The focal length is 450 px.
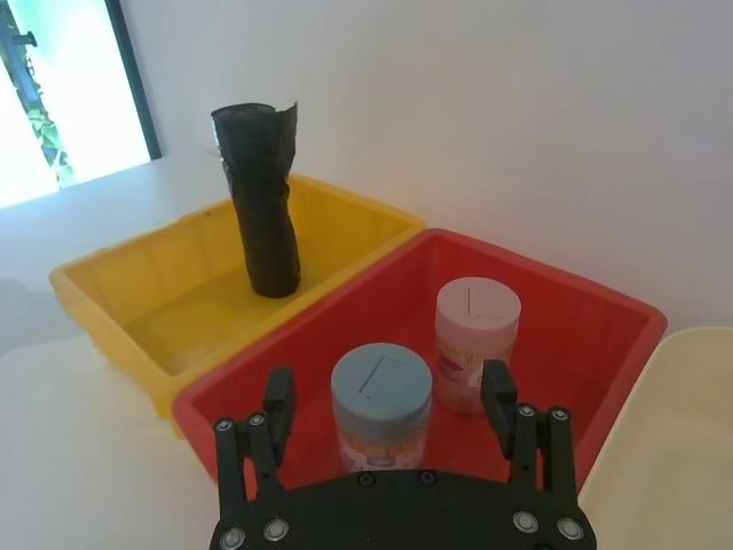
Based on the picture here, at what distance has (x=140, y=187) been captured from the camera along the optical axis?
59.3cm

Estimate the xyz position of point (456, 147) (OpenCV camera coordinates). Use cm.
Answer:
(7.8, -11.4, 40.0)

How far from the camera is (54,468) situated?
27.8 centimetres

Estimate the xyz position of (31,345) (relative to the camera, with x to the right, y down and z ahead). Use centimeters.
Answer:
(-27.3, 5.7, 36.0)

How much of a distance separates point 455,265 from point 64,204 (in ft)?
1.642

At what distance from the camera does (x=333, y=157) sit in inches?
20.02

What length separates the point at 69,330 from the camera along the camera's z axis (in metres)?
0.373

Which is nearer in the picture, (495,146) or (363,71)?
(495,146)

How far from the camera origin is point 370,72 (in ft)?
1.397

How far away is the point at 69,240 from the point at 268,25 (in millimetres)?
321

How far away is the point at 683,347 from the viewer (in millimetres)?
258

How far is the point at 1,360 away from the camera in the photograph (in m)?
0.349

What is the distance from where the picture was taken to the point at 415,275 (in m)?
0.358

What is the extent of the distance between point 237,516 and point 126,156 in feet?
3.231

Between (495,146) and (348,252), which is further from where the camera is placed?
(348,252)

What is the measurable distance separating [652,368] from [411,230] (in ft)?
0.640

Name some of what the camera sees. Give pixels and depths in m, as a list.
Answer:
- red bin (594,334): 0.301 m
- yellow bin (138,299): 0.376 m

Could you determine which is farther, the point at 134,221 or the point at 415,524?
the point at 134,221
